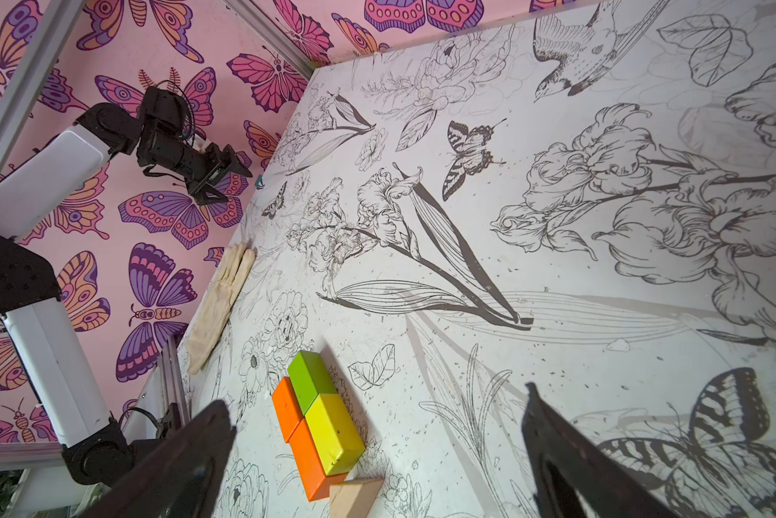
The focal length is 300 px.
<question>Determine the lateral and vertical displacement of the end effector required to align it with the yellow brick in the gripper's own frame.</question>
<answer>Left 3.2 centimetres; down 18.1 centimetres</answer>
<question>From fingertips to the green block at pixel x=307, y=369, what's the distance?</question>
<answer>25.9 centimetres</answer>
<question>If the gripper moves 21 centimetres in the direction it points, is it still short of the yellow brick, or not?</question>
<answer>No</answer>
